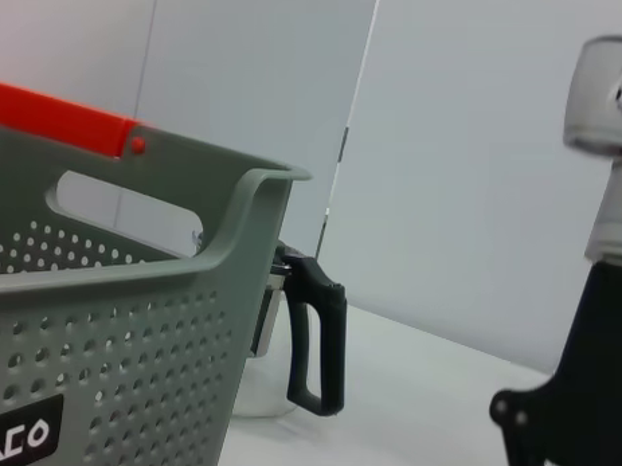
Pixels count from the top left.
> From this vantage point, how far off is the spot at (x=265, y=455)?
52.8cm
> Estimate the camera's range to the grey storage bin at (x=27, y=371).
24.9cm
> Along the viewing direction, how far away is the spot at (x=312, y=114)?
88.9cm
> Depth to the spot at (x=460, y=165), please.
92.0cm
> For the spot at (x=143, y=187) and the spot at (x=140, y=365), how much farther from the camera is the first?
14.5cm
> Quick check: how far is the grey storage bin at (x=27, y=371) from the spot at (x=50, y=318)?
1.7cm
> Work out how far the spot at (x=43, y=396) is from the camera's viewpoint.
25.8cm
